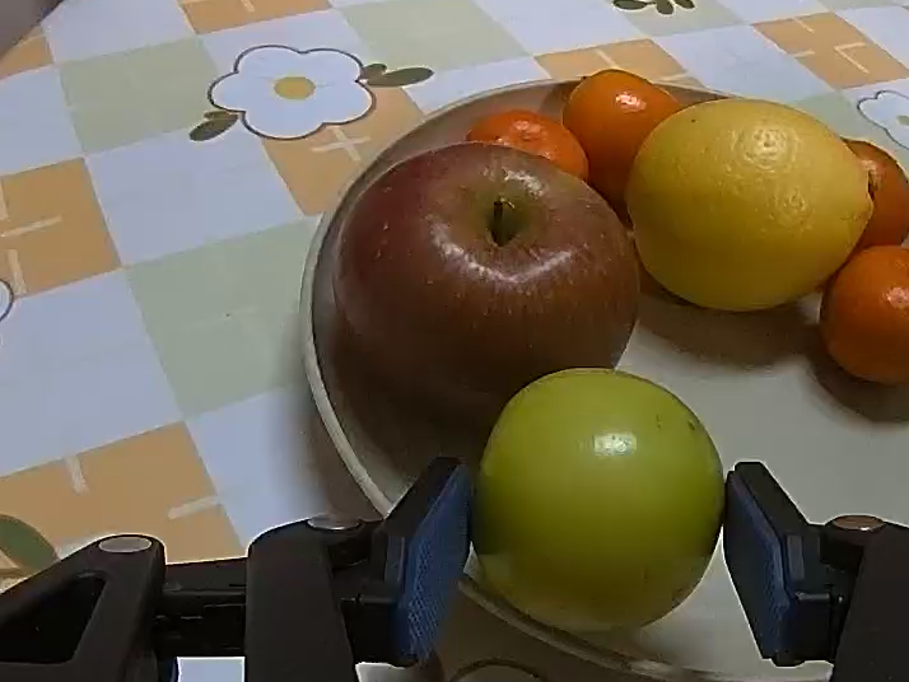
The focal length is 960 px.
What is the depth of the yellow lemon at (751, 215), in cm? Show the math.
Physical span ~ 5.0 cm
Edges: (723, 100), (774, 306)
Span in the image = sqrt((774 - 723)**2 + (306 - 100)**2) = 212 px
Distance from the camera = focal length * physical span / span in the image = 960 * 5.0 / 212 = 22.6 cm
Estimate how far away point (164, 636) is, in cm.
8.4
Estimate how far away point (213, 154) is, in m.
0.26
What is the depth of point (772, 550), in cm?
10.6
